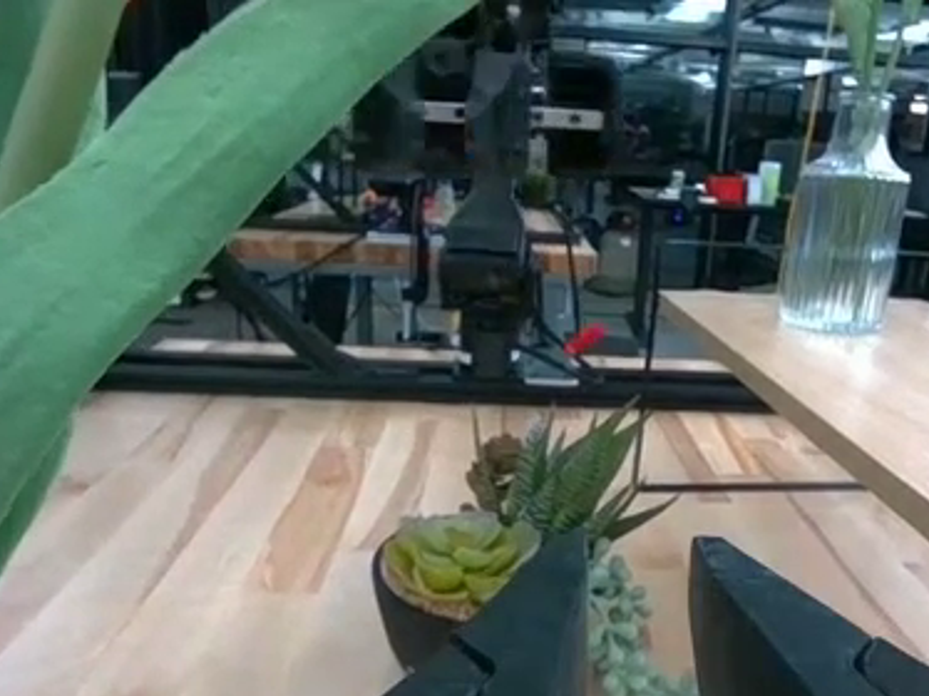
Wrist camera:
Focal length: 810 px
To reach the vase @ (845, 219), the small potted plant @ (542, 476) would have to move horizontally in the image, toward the right.
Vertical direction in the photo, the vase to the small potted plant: down.
